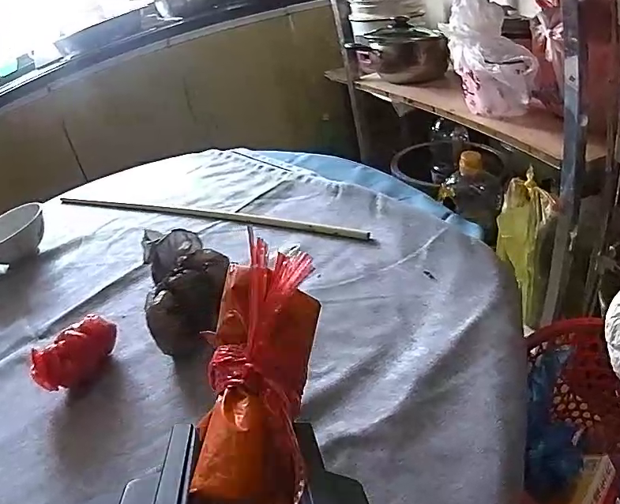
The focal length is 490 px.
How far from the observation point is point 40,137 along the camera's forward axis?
141.2 cm

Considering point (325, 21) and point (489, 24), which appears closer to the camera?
point (489, 24)

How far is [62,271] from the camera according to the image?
1.812 feet

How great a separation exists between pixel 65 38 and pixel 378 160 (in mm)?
1135

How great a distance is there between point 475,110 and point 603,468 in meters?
0.61

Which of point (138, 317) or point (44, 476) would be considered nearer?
point (44, 476)

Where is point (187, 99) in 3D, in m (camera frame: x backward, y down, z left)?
(-1.552, -0.526, 0.397)

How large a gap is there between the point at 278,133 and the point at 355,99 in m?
0.62

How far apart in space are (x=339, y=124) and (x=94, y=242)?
132.7cm

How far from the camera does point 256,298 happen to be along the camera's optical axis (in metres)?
0.12

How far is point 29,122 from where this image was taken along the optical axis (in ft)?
4.53

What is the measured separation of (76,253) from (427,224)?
437mm

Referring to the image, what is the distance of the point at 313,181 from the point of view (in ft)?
1.97

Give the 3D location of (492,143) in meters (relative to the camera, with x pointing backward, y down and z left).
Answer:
(-1.133, -0.277, -0.458)

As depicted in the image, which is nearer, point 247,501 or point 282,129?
point 247,501

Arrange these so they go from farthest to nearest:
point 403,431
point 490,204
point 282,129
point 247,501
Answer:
1. point 282,129
2. point 490,204
3. point 403,431
4. point 247,501

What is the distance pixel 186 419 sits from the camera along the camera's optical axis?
1.097 feet

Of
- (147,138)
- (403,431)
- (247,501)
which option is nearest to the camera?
(247,501)

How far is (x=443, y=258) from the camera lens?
0.43 metres

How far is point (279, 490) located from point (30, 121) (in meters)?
1.65

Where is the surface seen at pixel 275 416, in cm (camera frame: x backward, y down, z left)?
(-10.6, 3.7, 0.7)

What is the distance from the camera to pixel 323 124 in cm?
175.9

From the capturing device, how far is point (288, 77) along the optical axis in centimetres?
163.9
